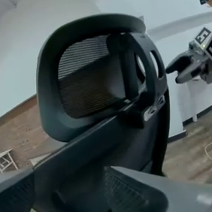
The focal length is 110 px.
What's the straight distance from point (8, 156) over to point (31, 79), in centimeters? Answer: ~165.0 centimeters
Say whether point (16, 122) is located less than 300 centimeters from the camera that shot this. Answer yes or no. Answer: Yes
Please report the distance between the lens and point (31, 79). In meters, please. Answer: ~1.398 meters
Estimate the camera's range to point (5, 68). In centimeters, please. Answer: ~131.1 centimeters
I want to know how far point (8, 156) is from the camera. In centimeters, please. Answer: ~155.8 centimeters
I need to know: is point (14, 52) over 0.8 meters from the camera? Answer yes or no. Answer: Yes
